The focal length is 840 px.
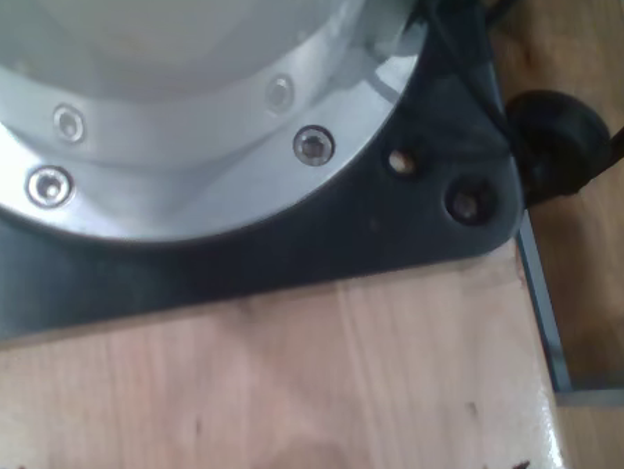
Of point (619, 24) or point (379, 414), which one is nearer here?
point (379, 414)

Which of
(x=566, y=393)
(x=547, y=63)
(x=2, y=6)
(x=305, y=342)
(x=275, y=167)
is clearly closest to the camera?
(x=2, y=6)

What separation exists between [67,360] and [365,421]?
6.5 cm

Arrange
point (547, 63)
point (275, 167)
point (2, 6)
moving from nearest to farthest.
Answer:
point (2, 6), point (275, 167), point (547, 63)

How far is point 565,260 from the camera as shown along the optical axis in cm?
100.9

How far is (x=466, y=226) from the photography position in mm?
189

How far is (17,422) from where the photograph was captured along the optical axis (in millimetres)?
174

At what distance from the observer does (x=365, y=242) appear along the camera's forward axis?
0.609 feet

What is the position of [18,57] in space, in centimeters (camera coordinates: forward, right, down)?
(9.8, -3.4, -2.0)

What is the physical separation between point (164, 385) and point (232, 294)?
0.026m

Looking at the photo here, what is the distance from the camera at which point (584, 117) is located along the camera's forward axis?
19.4 cm

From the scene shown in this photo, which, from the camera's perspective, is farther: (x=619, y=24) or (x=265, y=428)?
(x=619, y=24)

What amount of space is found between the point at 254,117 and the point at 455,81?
0.238 feet

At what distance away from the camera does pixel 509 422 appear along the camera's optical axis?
0.186 m

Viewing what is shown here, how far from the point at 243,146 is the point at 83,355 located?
0.069 meters

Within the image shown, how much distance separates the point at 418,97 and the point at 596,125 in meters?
0.045

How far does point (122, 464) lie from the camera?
175mm

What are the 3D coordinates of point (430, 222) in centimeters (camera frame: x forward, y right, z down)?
(18.8, 2.6, -0.3)

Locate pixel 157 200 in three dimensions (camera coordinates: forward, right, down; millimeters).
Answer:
(156, -29, -6)

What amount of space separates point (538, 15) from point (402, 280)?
944 millimetres

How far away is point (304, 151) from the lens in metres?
0.160

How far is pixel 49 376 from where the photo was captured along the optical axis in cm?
17.6

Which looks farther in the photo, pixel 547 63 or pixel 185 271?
pixel 547 63
